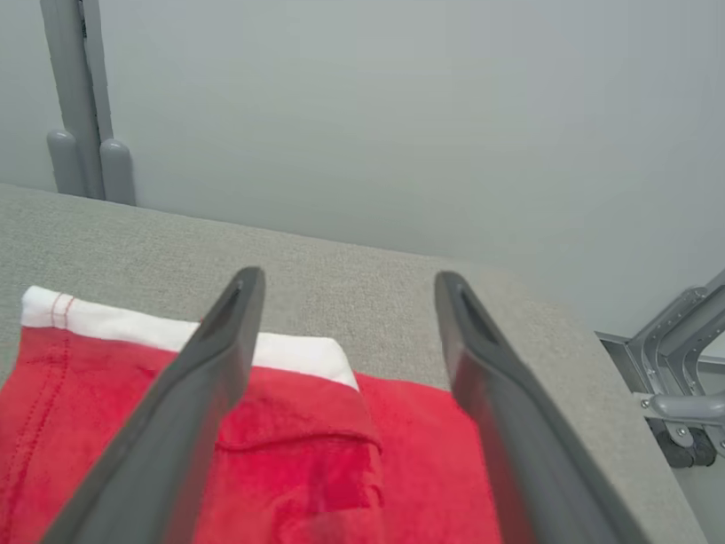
how far pixel [137, 6] from the caster @ [686, 445]
Round it. -> about 102 cm
Which would the camera see as farther away: pixel [137, 6] or the caster @ [686, 445]? -> the caster @ [686, 445]
Is pixel [476, 202] less than 40 cm away from where the picture was taken? Yes or no? -> no
Which one's nearer, pixel [280, 303] or pixel [637, 111]? -> pixel [280, 303]
i need the depth for pixel [697, 287]
Round it. -> about 79 cm
Which object lies further away from the lens, pixel [481, 207] or pixel [257, 62]? -> pixel [481, 207]
how far apart pixel [637, 111] and pixel [280, 303]
Round it. -> about 55 cm
Find the distance between pixel [476, 202] and pixel [257, 62]. Round it. -> about 37 cm
